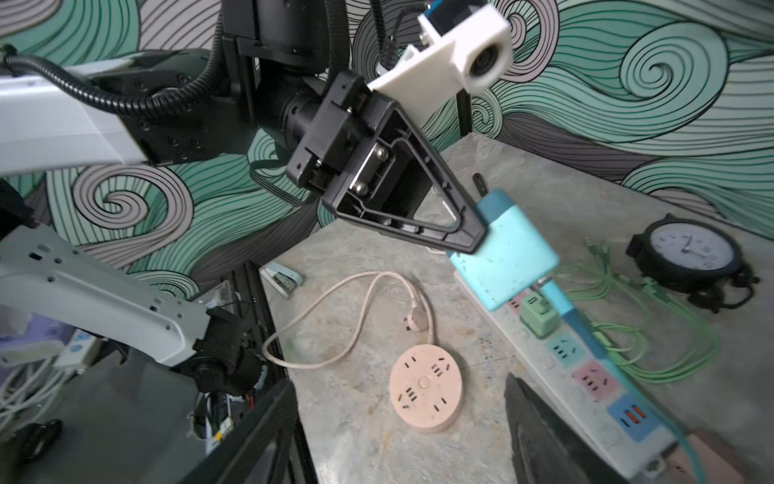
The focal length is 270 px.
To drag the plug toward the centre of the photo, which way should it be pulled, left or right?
left
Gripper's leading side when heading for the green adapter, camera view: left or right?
right
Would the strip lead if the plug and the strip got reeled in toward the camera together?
no
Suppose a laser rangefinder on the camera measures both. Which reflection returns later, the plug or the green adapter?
the green adapter
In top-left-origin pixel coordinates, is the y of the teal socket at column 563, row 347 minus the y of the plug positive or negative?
positive
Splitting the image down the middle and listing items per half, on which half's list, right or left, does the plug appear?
right
